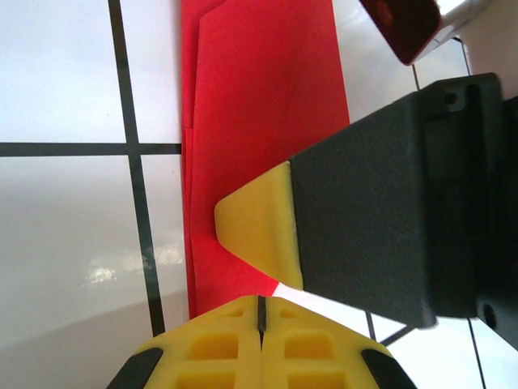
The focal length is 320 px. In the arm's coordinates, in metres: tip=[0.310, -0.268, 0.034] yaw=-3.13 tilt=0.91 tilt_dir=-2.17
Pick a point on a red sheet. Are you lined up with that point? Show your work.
Red sheet: at (263, 92)
Going straight down, the gripper lands at: (222, 307)
Offset right in the picture ≈ 0.016 m
Offset up in the picture ≈ 0.088 m
Picture right, in the arm's axes = (cos(yaw), sin(yaw)) = (cos(-3.13), sin(-3.13)) = (-1.000, -0.012)
Picture up, in the arm's axes = (-sin(yaw), cos(yaw)) = (0.012, -1.000)
Move = offset right * picture right + offset up * picture up = 0.016 * (-1.000, -0.012) + 0.088 * (0.012, -1.000) = (-0.015, -0.088) m
Target = tip + move = (0.310, -0.268) + (-0.015, -0.088) = (0.295, -0.356) m
Distance to move = sqrt((-0.015)^2 + (-0.088)^2) = 0.089 m
Lined up (within 0.02 m)? 0.089 >= 0.02, so no
